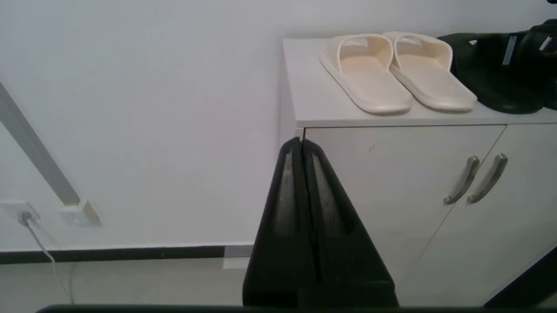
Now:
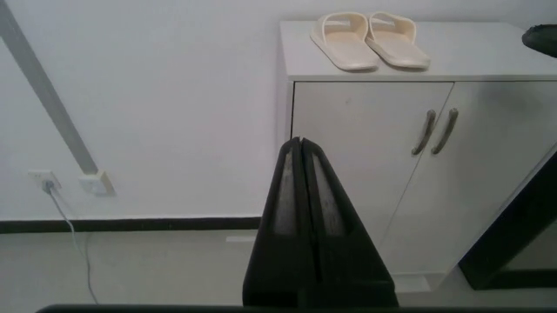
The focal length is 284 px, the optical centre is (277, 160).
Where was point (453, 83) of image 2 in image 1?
[505, 126]
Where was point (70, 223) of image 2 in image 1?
[49, 253]
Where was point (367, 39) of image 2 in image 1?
[392, 68]
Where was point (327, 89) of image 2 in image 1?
[346, 137]
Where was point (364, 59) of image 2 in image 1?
[393, 100]
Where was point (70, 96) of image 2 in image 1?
[42, 122]
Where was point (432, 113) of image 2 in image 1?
[475, 159]
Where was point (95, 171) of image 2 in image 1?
[76, 202]
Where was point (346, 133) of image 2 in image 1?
[367, 184]
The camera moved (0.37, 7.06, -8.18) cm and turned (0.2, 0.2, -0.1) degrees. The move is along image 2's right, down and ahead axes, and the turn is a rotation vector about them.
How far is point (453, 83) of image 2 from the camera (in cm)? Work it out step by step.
In image 1: (505, 126)
Lens distortion: small
Corrected for the turn = (505, 126) rotated by (-0.2, -0.2, 0.1) degrees = (503, 127)
Parallax in x = 503 - 453 = 50 px
Pixels from centre = 503 - 277 = 226 px
Depth = (focal length * move right - pixels from centre * move ahead) / parallax = (284 * 0.37 - 226 * (-8.18)) / 50 = (105.08 - (-1848.68)) / 50 = 1953.76 / 50 = 39.1 cm
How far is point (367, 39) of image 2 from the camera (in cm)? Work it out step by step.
In image 1: (392, 68)
Lens distortion: small
Corrected for the turn = (392, 68) rotated by (-0.2, -0.2, 0.1) degrees = (391, 69)
Parallax in y = 69 - 39 = 30 px
Pixels from centre = 69 - 160 = -91 px
Depth = (focal length * move down - pixels from centre * move ahead) / parallax = (284 * 7.06 - (-91) * (-8.18)) / 30 = (2005.04 - 744.38) / 30 = 1260.66 / 30 = 42.0 cm
